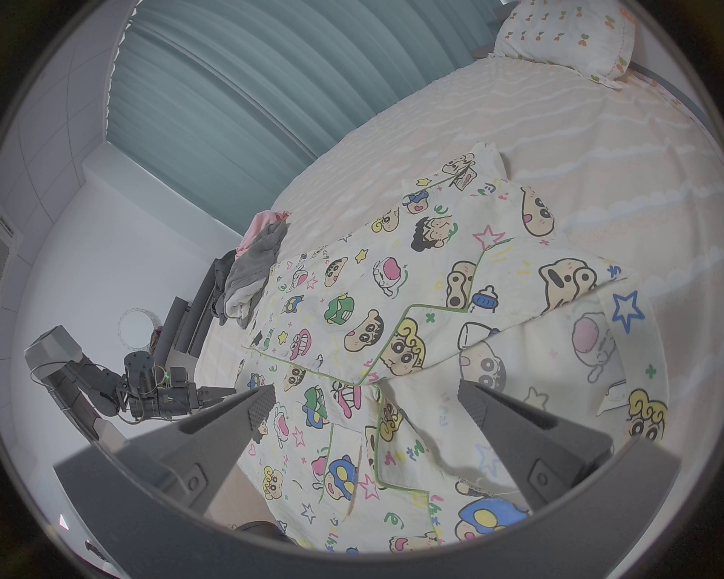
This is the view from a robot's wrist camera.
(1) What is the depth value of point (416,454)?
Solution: I'd say 11.5 cm.
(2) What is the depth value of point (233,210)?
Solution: I'd say 195.4 cm.
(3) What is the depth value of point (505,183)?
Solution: I'd say 14.2 cm.
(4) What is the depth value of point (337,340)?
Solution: I'd say 22.2 cm.
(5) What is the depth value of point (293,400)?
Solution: I'd say 23.0 cm.
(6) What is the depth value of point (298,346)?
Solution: I'd say 27.4 cm.
